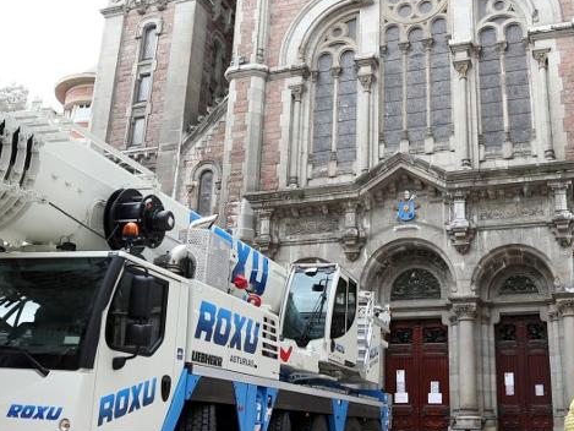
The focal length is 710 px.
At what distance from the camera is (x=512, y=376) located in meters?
18.1

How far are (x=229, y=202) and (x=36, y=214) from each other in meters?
15.4

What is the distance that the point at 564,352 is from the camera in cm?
1689

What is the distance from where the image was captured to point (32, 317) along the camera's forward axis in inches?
251

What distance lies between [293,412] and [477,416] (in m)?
8.96

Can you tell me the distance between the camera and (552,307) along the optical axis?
17.7 m

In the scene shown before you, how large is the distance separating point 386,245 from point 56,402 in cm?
1448

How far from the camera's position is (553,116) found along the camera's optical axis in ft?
64.2

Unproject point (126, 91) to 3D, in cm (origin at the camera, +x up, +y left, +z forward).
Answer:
(447, 569, 2638)

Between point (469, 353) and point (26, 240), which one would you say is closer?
point (26, 240)

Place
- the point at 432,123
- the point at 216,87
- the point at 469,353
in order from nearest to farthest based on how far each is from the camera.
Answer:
the point at 469,353, the point at 432,123, the point at 216,87

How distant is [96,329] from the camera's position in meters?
6.04

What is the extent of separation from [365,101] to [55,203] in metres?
16.0

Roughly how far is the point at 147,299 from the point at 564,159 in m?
15.7

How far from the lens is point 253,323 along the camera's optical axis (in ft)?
28.3

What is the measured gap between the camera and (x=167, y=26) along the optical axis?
26794 mm

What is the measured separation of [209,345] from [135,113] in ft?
64.8

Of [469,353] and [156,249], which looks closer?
[156,249]

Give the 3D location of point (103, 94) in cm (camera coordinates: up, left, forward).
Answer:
(430, 647, 2624)

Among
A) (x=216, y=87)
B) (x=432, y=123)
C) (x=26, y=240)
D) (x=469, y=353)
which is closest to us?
(x=26, y=240)

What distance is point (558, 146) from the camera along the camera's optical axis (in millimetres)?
19228

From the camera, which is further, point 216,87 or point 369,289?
point 216,87

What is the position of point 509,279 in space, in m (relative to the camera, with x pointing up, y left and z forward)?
(-1.75, -6.08, 18.83)
